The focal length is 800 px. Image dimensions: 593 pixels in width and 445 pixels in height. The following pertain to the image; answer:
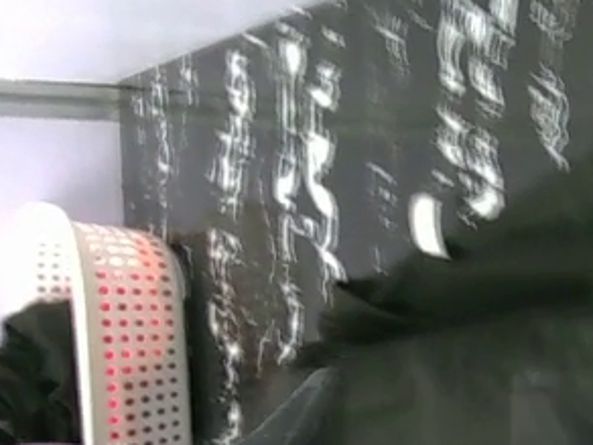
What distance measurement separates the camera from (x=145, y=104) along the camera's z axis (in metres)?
0.719

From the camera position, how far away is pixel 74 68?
71.5 centimetres

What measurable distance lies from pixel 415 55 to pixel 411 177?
55 mm

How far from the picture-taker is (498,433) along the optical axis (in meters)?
0.252

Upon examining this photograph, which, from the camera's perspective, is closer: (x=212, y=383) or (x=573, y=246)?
(x=573, y=246)

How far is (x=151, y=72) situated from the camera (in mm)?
699

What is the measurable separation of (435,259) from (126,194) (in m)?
0.489

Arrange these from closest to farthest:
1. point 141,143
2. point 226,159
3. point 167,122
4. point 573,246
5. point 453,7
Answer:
point 573,246
point 453,7
point 226,159
point 167,122
point 141,143

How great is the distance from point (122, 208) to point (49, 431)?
233mm

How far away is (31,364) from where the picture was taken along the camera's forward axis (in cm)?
67.5

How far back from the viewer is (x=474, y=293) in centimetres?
31.5

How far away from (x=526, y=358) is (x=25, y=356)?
0.528 m

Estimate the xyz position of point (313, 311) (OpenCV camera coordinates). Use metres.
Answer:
(0.011, 0.051, 0.458)

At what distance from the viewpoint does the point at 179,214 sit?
2.143ft

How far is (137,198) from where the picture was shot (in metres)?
0.751

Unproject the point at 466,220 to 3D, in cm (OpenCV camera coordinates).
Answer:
(7.2, -0.1, 33.3)

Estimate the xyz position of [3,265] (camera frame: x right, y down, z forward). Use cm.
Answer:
(-26.3, 4.1, 77.6)

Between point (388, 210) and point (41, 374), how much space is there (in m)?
0.392

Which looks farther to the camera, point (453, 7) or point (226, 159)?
point (226, 159)

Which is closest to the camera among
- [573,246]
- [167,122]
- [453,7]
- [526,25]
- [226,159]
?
[573,246]

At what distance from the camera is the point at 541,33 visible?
0.293 metres

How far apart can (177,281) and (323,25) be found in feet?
0.881

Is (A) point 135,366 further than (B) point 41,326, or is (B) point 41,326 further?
(B) point 41,326
